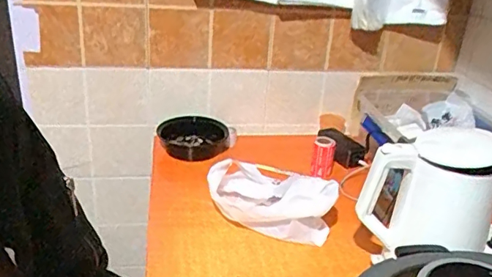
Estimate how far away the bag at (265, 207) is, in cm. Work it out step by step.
Opposite edges: (207, 175), (336, 201)
Actual size ≈ 24.6 cm
Size in the image = sqrt((336 - 207)^2 + (201 - 175)^2) = 132 px
Focal length ≈ 490 px
Depth = focal length * actual size / size in the image = 490 * 24.6 / 132 = 91.3 cm
